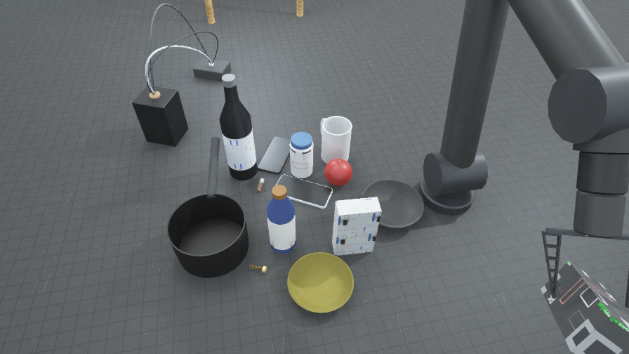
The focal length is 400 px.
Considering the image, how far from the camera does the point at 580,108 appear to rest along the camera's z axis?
56.6 centimetres

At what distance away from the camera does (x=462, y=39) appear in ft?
2.66

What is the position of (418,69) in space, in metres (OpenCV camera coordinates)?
(0.382, -0.398, 1.483)

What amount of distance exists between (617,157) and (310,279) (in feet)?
1.97

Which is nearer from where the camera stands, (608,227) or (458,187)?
(608,227)

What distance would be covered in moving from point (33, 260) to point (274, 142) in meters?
0.66

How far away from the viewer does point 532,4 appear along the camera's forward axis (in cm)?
63.5

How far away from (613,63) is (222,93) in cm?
109.3

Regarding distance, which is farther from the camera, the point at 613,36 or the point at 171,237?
the point at 613,36

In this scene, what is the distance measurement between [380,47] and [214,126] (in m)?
0.75

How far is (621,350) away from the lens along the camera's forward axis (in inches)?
20.69

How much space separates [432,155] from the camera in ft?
3.22

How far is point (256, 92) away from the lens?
1369mm

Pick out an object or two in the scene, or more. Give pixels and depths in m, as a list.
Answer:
- jar (301,154): 1.030 m
- mug (335,142): 1.072 m
- box (355,225): 0.858 m
- phone (306,191): 1.060 m

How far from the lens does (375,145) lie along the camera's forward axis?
1.20 m

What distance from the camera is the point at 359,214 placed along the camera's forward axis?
830mm

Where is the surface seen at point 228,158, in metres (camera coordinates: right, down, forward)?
(-0.225, -0.049, 1.049)

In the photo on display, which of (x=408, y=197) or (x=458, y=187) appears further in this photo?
(x=408, y=197)
